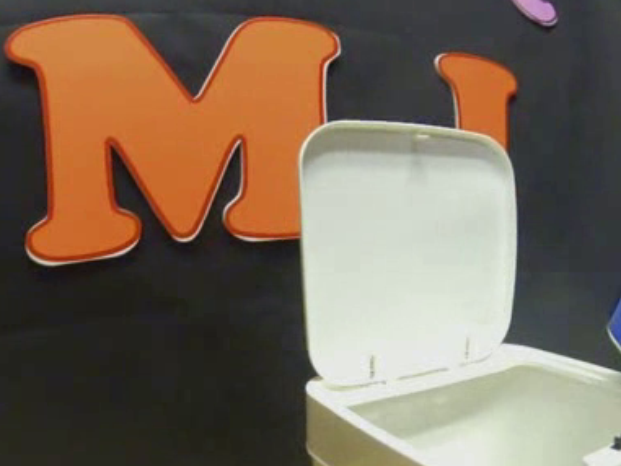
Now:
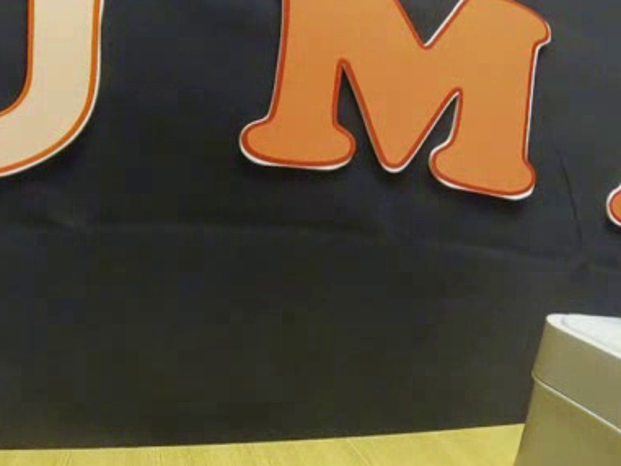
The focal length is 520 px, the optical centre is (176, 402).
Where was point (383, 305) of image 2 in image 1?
[210, 371]
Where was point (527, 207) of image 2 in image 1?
hidden
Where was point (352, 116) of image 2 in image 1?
[132, 194]
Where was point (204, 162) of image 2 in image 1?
[1, 272]
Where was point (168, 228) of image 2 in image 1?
out of view
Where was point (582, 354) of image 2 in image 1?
[332, 418]
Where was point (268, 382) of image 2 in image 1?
[116, 462]
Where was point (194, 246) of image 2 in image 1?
[8, 352]
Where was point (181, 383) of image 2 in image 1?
out of view
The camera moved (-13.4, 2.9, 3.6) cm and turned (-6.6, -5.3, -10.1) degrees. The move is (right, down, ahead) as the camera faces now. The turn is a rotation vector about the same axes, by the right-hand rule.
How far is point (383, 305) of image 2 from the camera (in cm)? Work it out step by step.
Match in image 1: (210, 371)
Lens distortion: too large to triangulate
Depth by eye: about 56.9 cm
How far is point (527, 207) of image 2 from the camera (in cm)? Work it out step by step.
Match in image 1: hidden, so can't triangulate
Depth by eye: about 49.1 cm
